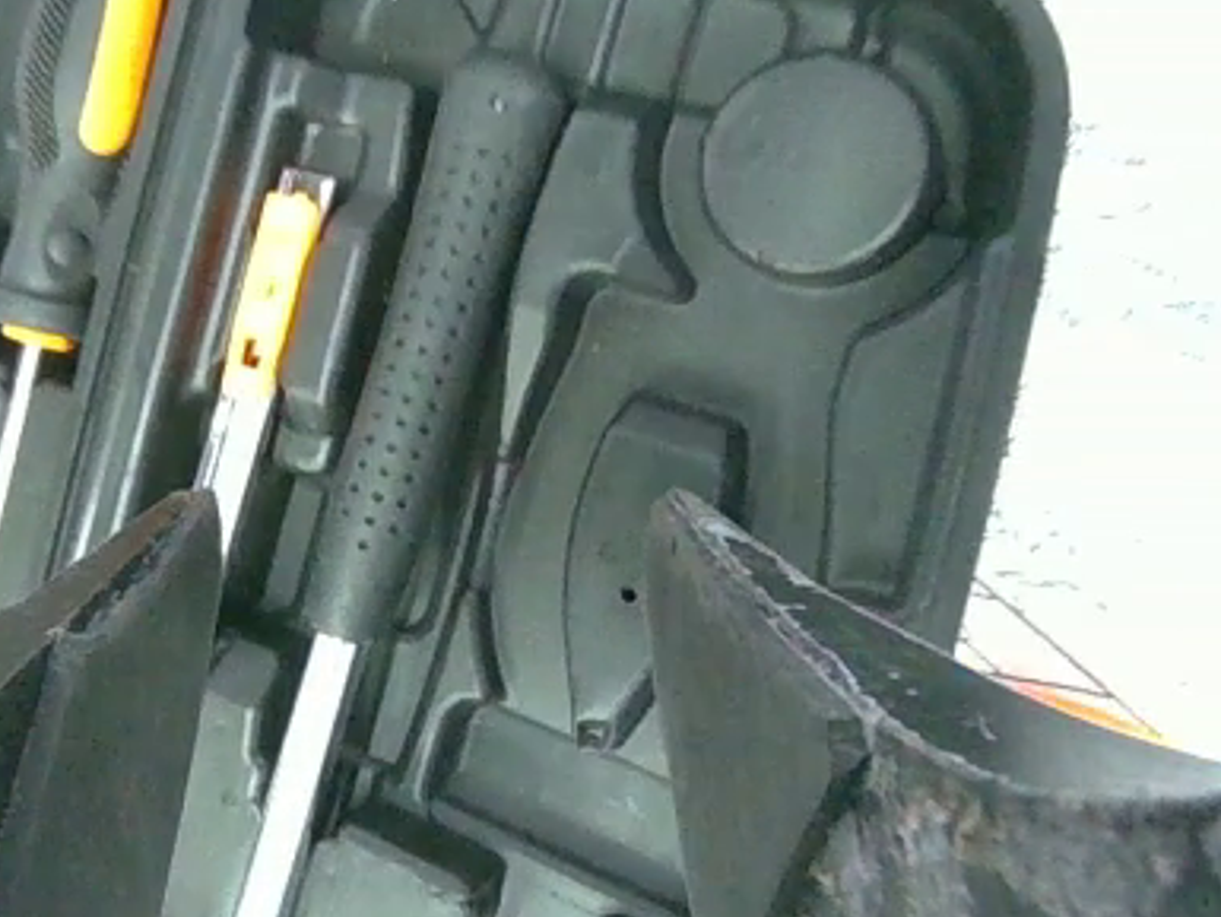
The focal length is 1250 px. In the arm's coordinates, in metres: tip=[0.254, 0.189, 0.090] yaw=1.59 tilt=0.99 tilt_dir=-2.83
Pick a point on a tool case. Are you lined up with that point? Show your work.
Tool case: pixel (772, 306)
Spot straight below the gripper: (594, 497)
Offset right in the image ≈ 0.029 m
Offset up in the image ≈ 0.032 m
Image right, in the arm's axes = (cos(yaw), sin(yaw)) = (cos(1.59), sin(1.59)) = (-0.019, 1.000)
Image up, in the arm's axes = (-sin(yaw), cos(yaw)) = (-1.000, -0.019)
Move = offset right × image right + offset up × image up = 0.029 × (-0.019, 1.000) + 0.032 × (-1.000, -0.019) = (-0.033, 0.028) m
Goal = tip + move = (0.254, 0.189) + (-0.033, 0.028) = (0.221, 0.217) m
Length of the move = √((-0.033)² + 0.028²) = 0.043 m
Lined up (within 0.02 m)? 0.043 ≥ 0.02, so no
